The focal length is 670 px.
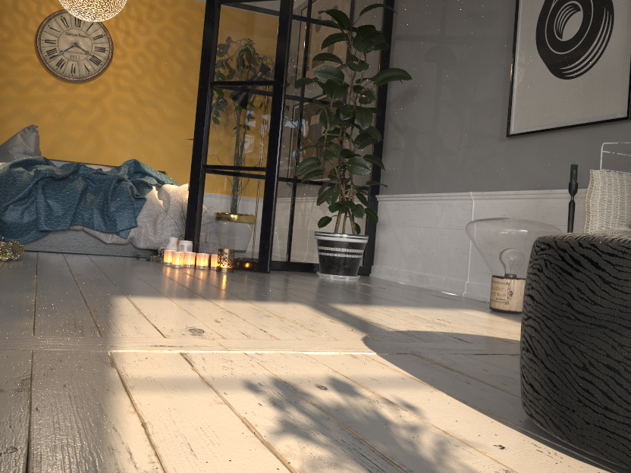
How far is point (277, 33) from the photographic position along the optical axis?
4.20 meters

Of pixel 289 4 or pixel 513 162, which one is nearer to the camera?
pixel 513 162

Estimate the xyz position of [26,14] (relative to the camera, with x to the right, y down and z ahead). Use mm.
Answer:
(-2810, -2158, 6401)

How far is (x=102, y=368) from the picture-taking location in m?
1.35

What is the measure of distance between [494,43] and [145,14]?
14.1 feet

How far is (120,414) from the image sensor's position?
1058 millimetres

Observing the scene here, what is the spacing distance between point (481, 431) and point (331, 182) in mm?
3750

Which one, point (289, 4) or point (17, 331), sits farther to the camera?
point (289, 4)

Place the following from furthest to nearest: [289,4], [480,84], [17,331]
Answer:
[289,4] > [480,84] > [17,331]

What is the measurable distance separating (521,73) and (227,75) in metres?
1.88

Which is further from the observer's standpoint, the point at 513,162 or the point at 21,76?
the point at 21,76

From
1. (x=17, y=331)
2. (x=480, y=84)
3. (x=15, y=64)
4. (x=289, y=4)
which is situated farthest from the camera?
(x=15, y=64)

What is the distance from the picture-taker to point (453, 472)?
925 millimetres

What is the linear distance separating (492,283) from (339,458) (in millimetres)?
2330

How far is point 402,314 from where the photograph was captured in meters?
2.69

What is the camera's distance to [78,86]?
21.7ft

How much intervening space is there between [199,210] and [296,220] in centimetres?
71

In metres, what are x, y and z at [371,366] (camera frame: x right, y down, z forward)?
(0.13, 0.31, 1.61)

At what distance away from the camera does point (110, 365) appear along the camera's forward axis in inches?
54.3

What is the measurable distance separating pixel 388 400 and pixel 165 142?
6.06 metres

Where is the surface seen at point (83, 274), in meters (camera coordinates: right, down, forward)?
(-1.11, 0.18, 3.21)

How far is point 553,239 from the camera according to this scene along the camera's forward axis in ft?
3.69

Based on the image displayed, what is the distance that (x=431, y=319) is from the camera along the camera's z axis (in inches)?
103
